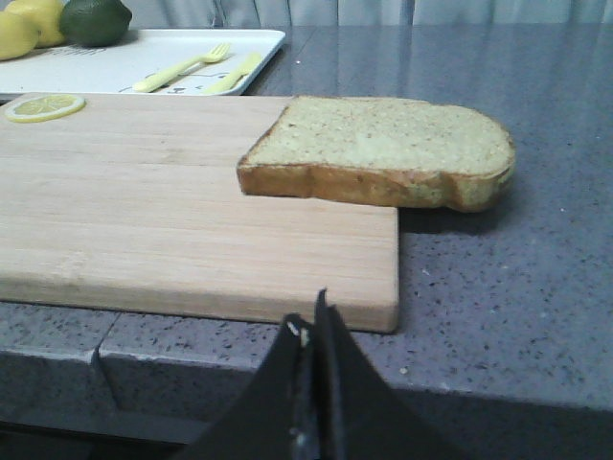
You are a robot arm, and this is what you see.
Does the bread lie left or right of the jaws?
Right.
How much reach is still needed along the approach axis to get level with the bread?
15.3 cm.
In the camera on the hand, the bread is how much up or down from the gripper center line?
1.5 cm up.
